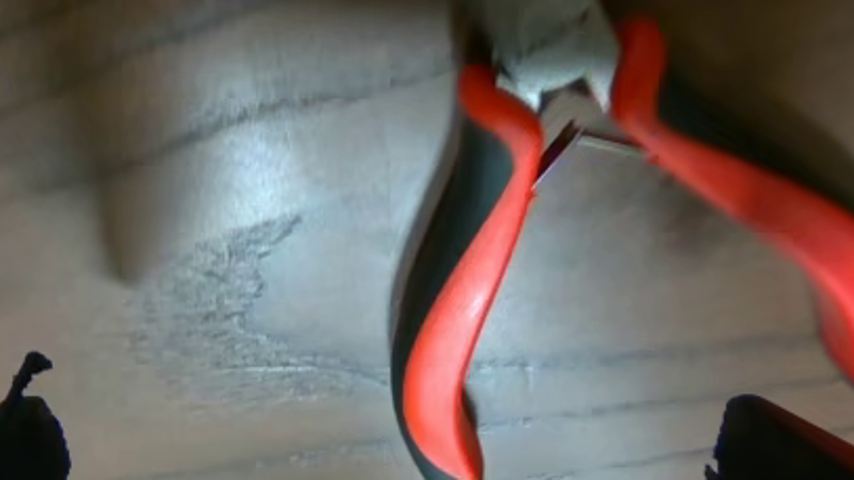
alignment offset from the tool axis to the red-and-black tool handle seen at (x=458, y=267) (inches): right by 0.4 / up by 0.9
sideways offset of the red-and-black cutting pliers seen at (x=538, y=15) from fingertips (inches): right by 0.7
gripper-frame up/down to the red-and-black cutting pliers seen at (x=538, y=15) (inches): up by 2.3
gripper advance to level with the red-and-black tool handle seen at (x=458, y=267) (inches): 0.5
